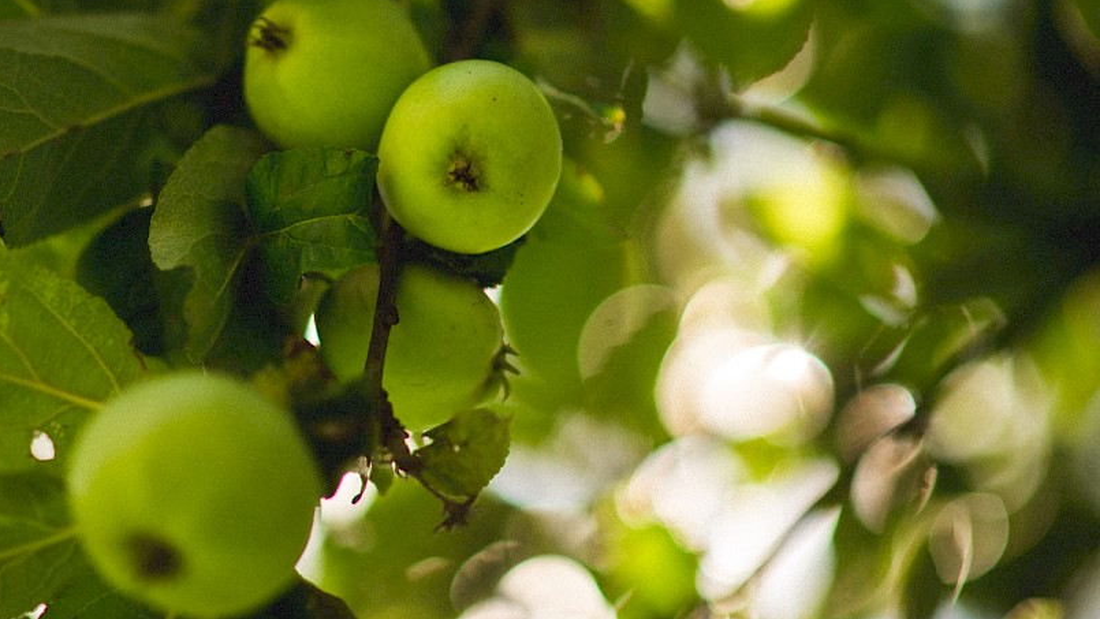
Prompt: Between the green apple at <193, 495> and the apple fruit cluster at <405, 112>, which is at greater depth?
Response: the apple fruit cluster

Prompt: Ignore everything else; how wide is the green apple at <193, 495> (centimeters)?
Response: 4.0 centimeters

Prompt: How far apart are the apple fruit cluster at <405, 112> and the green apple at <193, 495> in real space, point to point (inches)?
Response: 3.9 inches

